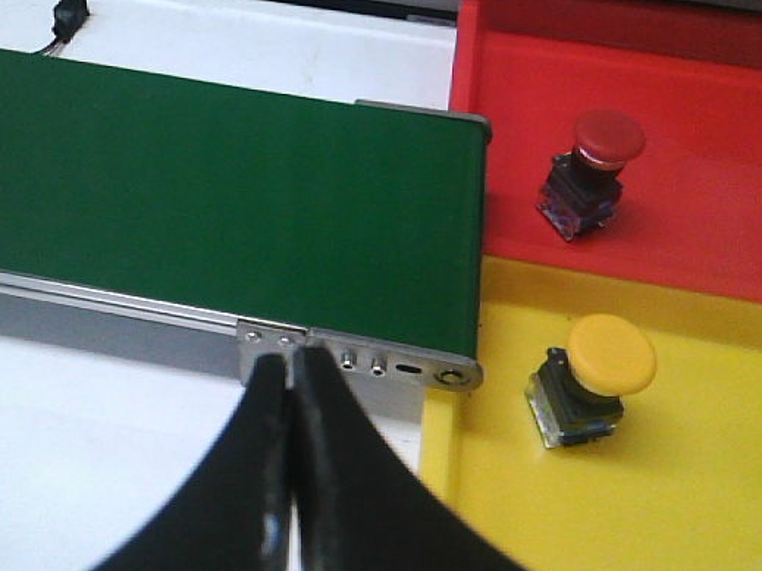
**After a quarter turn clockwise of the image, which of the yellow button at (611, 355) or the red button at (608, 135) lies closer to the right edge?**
the red button

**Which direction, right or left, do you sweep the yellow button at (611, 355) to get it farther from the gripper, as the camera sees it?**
right

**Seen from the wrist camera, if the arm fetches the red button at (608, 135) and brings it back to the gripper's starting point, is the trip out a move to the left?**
no

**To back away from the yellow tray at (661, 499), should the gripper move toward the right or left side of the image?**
left

